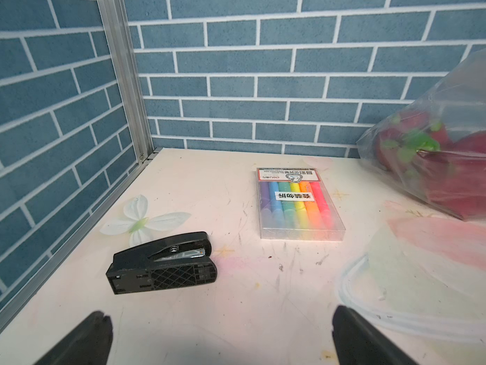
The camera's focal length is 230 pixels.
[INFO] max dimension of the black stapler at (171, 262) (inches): 3.9
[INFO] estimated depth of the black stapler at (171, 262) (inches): 9.1
